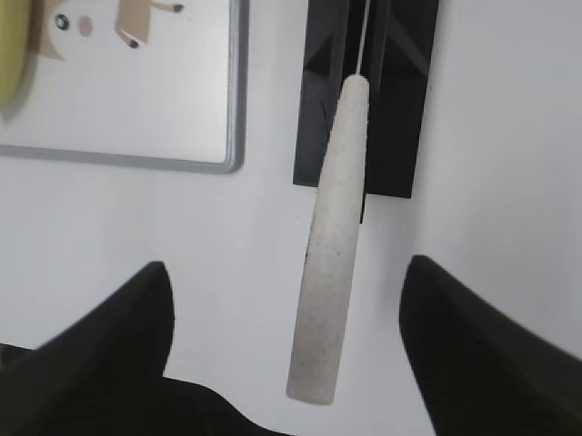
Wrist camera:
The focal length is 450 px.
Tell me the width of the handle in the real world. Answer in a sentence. To grasp the handle, the gripper must open about 1.8 cm.
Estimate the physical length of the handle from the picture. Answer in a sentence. From one end to the other, the handle is roughly 12.7 cm.
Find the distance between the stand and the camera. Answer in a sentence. The stand lies at roughly 28.2 cm from the camera.
